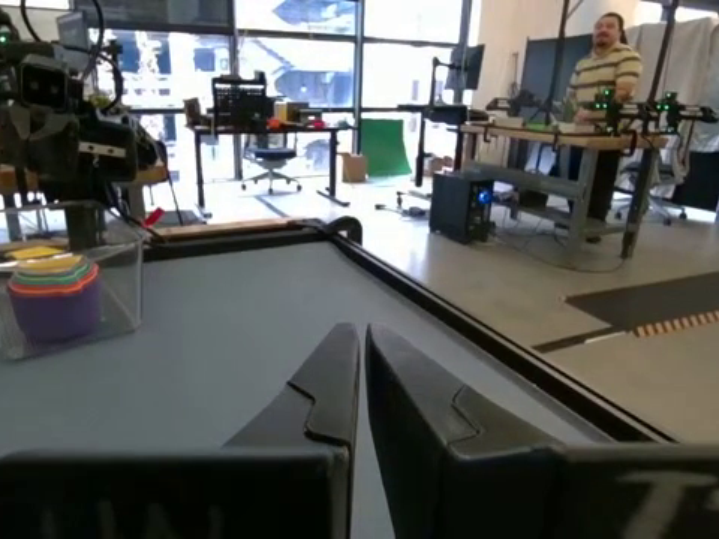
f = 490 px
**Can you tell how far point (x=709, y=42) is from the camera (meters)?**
4.403 meters.

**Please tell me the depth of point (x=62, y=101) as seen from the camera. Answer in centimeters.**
48.9 centimeters.

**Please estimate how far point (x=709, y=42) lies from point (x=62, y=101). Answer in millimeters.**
5414 millimeters.

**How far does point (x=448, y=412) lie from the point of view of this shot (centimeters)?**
6.8 centimeters.

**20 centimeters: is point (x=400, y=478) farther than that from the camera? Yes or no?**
No.

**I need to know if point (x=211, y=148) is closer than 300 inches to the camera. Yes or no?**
Yes.

